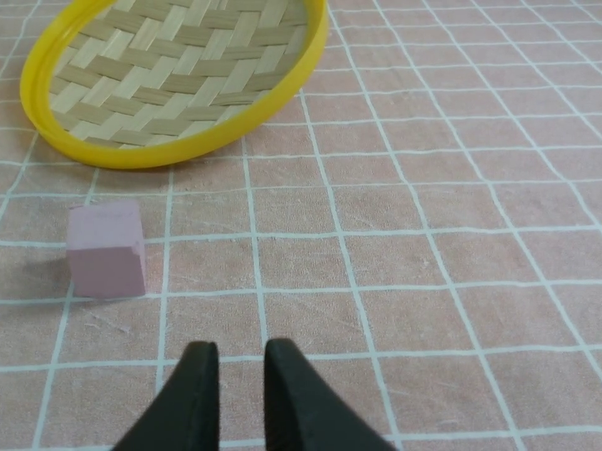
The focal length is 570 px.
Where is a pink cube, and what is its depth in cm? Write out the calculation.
Pixel: (105, 227)
Endpoints: (102, 203), (109, 297)
Size in the image = sqrt((109 - 102)**2 + (297 - 203)**2) = 94 px
Actual size ~ 4.7 cm
Depth = focal length * actual size / size in the image = 570 * 4.7 / 94 = 28.5 cm
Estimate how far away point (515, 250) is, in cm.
30.2
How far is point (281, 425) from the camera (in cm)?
9.5
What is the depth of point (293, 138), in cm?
39.0
